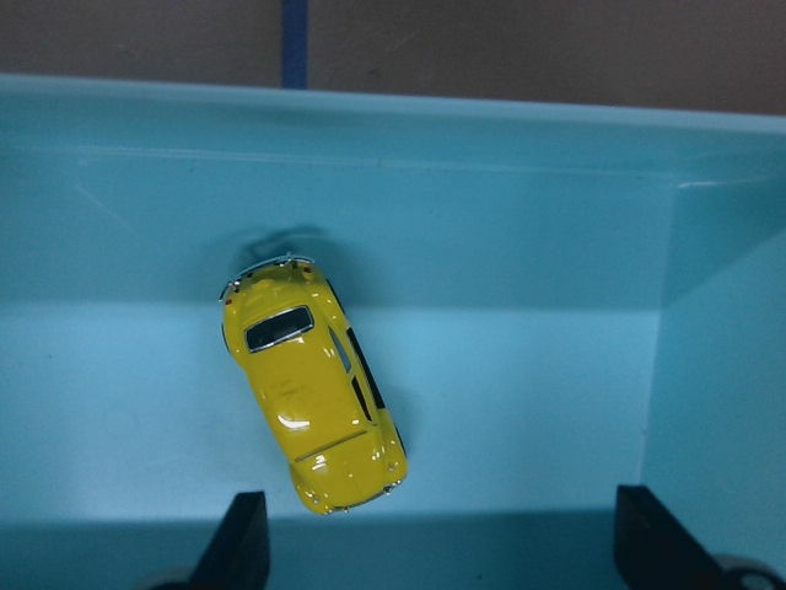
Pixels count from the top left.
(1) Tell me how long the yellow beetle car near [287, 331] is, end to end.
Solution: 10.0 cm.
(2) What's the actual width across the yellow beetle car near [287, 331]?
Solution: 4.3 cm.
(3) The yellow beetle car near [287, 331] is how far from the camera?
Solution: 19.9 cm.
